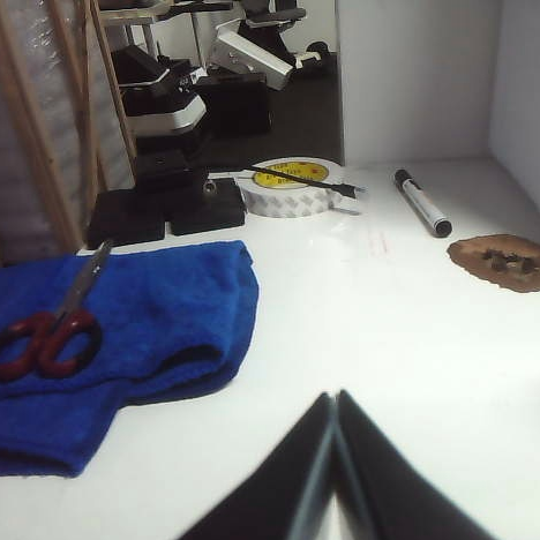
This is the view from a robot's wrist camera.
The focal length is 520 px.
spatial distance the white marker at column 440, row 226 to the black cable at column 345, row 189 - 10.8 centimetres
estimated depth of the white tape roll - 53.9 centimetres
